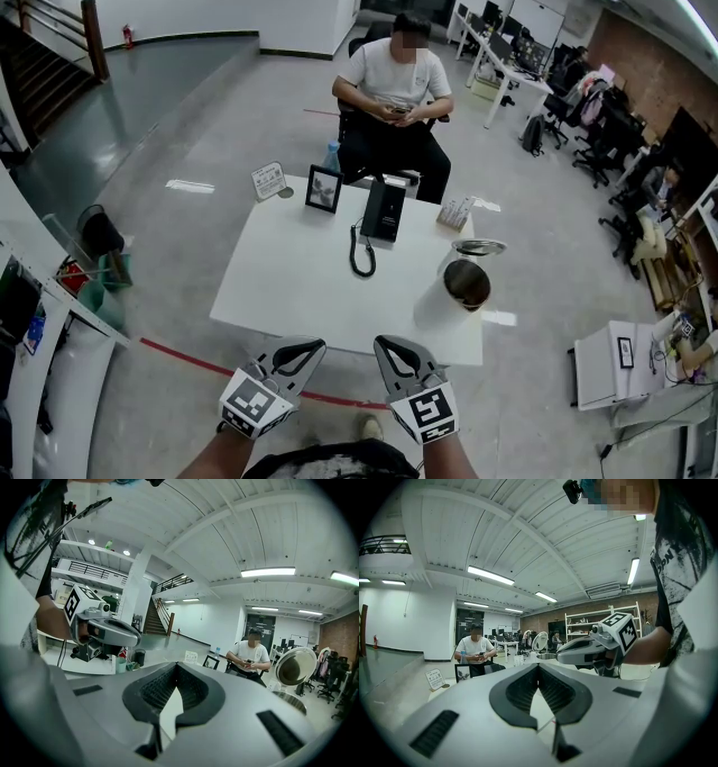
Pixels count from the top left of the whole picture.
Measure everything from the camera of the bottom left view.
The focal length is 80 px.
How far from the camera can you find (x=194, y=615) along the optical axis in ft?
16.19

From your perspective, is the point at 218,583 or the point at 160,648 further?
the point at 218,583

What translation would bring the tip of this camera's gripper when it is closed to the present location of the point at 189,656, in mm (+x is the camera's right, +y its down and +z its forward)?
(110, 276, 644)

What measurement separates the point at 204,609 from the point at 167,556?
3.35 meters

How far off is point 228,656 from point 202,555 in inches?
91.94

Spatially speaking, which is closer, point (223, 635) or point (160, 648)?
point (160, 648)

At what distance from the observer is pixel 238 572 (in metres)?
1.98

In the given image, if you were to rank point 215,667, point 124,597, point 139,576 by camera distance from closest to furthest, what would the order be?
point 215,667, point 124,597, point 139,576

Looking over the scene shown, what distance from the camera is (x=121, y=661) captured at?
4.107 ft

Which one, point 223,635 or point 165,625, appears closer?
point 223,635

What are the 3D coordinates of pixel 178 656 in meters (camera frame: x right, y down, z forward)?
(-0.024, 1.171, 2.679)

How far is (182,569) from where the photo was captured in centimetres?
222.2

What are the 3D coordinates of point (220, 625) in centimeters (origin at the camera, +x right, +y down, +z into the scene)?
(194.2, 20.8, 373.3)

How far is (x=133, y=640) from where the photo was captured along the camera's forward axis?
14.4cm

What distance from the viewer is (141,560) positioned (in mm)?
1440

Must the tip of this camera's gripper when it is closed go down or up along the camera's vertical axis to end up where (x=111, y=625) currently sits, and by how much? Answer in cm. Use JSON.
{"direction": "up", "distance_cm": 4.3}

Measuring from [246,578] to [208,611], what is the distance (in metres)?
2.51

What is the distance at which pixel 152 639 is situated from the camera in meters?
3.11

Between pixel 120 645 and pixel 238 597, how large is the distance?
170.16 inches

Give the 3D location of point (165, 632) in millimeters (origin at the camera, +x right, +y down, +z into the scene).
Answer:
(-721, 646, 4595)

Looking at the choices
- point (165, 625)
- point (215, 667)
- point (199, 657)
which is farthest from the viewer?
point (165, 625)

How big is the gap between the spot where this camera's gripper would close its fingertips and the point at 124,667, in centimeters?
161.6

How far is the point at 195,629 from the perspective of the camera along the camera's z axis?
475.6 cm

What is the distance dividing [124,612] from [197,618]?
396.2cm

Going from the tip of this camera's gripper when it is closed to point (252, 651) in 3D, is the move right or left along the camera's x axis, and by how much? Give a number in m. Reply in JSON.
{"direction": "right", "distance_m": 1.128}

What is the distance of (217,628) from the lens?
3815mm

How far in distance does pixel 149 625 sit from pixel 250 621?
19.013 ft
